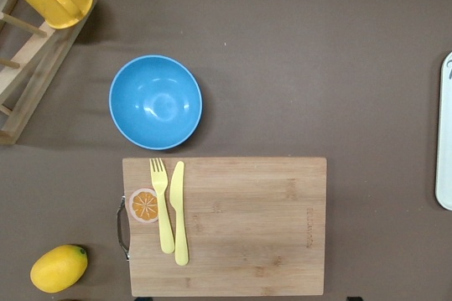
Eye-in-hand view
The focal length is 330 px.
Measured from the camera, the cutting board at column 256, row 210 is 53.5 cm away.
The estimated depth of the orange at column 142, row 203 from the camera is 52.8 cm.
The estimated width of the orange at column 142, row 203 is 4.6 cm.
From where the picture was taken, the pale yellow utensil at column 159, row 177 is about 52.1 cm away.
